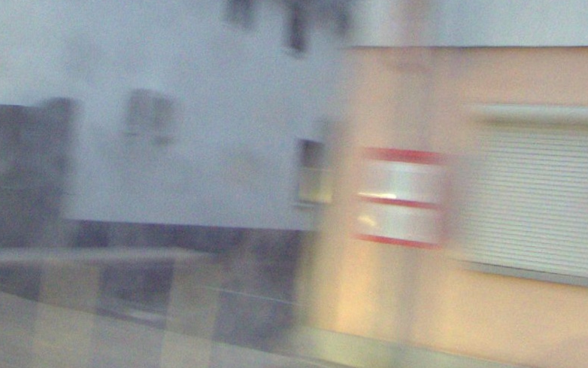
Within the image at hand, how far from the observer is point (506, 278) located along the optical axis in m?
6.34

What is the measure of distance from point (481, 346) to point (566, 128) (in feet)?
5.85

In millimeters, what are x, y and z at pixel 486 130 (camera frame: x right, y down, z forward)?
(1535, -414, 6456)

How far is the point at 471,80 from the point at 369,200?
50.3 inches

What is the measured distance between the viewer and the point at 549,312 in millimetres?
6206

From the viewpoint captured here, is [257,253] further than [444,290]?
Yes

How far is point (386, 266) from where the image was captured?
668 centimetres

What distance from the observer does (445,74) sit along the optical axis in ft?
21.7

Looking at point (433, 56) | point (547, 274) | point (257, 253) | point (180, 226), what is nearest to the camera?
point (547, 274)

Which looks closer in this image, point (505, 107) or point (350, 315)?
point (505, 107)

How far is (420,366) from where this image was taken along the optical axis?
647cm

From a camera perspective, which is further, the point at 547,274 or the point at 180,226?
the point at 180,226

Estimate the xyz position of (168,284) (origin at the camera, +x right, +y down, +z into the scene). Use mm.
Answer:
(-2157, 1664, 12588)

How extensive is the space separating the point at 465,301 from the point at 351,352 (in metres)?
1.05

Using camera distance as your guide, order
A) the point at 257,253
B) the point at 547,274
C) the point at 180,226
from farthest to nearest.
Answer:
1. the point at 257,253
2. the point at 180,226
3. the point at 547,274

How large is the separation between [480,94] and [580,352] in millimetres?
2081

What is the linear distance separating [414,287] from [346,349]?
792 millimetres

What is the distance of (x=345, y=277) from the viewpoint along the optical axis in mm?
6824

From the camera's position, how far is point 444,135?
21.7 feet

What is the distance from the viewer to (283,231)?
16.2 m

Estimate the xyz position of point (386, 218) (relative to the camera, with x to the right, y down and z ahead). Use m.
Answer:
(0.72, 0.27, 6.28)

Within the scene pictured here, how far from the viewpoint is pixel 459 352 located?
21.1 feet

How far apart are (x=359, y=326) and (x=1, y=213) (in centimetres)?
439
